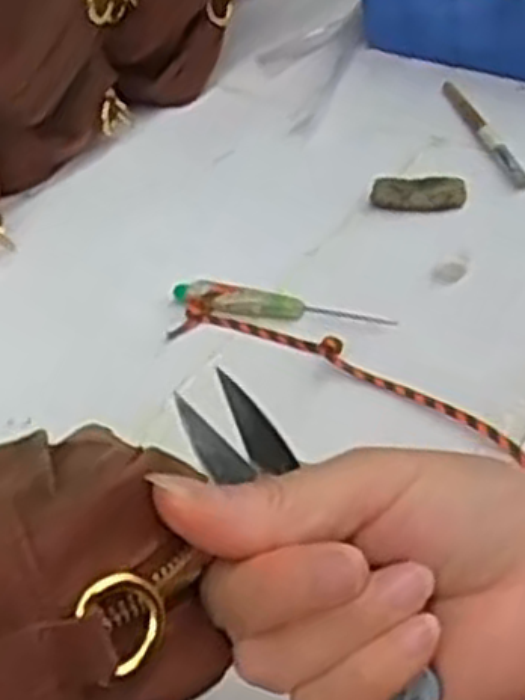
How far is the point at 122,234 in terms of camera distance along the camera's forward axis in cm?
60.4

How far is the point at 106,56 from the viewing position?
26.78 inches

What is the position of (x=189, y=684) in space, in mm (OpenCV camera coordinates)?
(-17, 78, 254)

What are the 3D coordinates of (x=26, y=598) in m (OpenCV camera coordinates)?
(-0.050, 0.053, 0.232)

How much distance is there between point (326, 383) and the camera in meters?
0.491

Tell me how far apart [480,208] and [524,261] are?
4.4cm

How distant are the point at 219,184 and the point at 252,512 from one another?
39.9cm

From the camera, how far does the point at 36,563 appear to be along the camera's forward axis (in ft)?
0.765

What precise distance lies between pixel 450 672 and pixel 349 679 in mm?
29

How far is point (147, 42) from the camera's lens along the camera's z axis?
685 mm

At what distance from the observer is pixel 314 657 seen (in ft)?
0.848

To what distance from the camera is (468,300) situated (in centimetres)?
52.9

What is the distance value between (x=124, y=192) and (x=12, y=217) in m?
0.066

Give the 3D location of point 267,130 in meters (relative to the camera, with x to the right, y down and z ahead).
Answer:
(0.003, -0.139, 0.661)

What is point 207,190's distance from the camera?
62.3 centimetres

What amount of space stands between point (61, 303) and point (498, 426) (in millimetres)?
241

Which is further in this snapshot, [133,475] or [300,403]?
[300,403]

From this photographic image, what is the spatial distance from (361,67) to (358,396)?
33.2 centimetres

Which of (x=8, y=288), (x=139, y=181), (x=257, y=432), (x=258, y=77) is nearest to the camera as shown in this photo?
(x=257, y=432)

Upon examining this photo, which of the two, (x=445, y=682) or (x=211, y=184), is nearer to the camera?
(x=445, y=682)

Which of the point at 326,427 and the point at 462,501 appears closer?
the point at 462,501

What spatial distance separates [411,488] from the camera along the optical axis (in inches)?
10.55

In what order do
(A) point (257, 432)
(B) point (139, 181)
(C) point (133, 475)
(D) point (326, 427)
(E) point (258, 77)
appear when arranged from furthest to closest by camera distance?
(E) point (258, 77) → (B) point (139, 181) → (D) point (326, 427) → (A) point (257, 432) → (C) point (133, 475)
